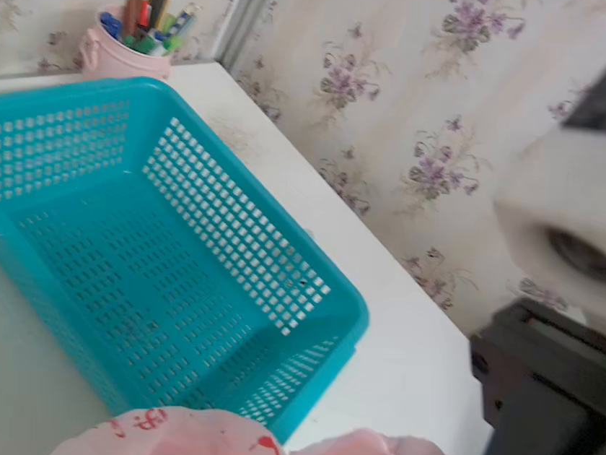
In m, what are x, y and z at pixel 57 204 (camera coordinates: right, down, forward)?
(-0.256, -0.022, 0.484)

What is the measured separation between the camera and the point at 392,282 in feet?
2.430

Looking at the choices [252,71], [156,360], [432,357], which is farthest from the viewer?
[252,71]

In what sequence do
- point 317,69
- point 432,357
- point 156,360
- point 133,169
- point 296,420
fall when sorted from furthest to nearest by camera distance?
point 317,69 > point 432,357 > point 133,169 > point 156,360 > point 296,420

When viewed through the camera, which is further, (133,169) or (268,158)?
(268,158)

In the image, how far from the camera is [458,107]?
2.504 feet

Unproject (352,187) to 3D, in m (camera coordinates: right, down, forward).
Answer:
(0.084, -0.066, 0.888)

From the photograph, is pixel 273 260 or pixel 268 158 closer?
pixel 273 260

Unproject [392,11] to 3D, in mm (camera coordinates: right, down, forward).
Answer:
(132, -309, 772)

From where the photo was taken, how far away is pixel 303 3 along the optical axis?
0.840m

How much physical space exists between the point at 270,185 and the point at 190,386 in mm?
348

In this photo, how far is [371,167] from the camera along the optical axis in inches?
33.78

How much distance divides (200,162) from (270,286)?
15.2 centimetres

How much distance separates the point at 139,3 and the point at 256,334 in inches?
15.34

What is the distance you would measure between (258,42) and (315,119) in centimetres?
17.4

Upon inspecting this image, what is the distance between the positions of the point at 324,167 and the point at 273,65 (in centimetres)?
20.0

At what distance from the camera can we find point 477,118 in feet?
2.476

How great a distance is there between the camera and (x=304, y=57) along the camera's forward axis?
0.867m

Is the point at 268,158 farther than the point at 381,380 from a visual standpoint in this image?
Yes

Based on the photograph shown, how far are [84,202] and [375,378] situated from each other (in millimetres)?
388

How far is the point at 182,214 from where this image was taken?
55.9cm

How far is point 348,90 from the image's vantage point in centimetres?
84.4

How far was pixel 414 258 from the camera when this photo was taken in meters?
0.863
